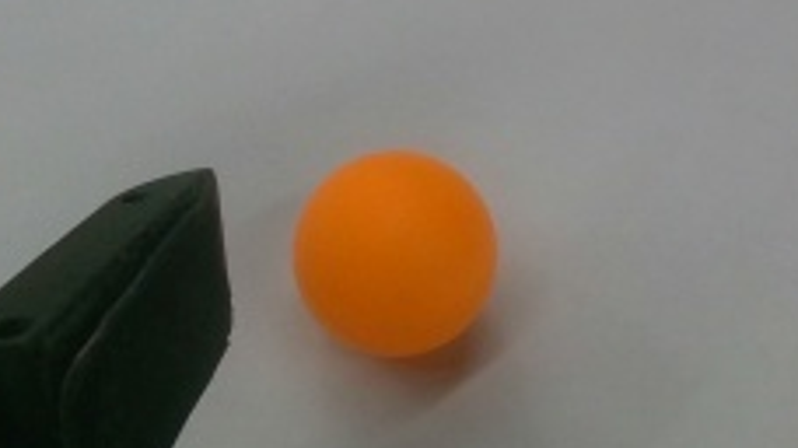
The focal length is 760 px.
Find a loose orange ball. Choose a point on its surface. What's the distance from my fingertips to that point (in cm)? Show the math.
Where the fingertips would meet: at (534, 208), depth ≈ 11.4 cm
Loose orange ball: at (397, 253), depth ≈ 13.6 cm
Forward = object depth - fingertip depth = 13.6 - 11.4 = 2.2 cm
Right of the fingertips ≈ -2.2 cm
Down from the fingertips ≈ 1.0 cm
Total distance = sqrt(forward^2 + right^2 + down^2) = sqrt(2.2^2 + (-2.2)^2 + 1.0^2) = 3.3 cm
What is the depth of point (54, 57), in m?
0.20
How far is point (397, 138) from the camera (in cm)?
19.5
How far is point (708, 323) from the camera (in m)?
0.17
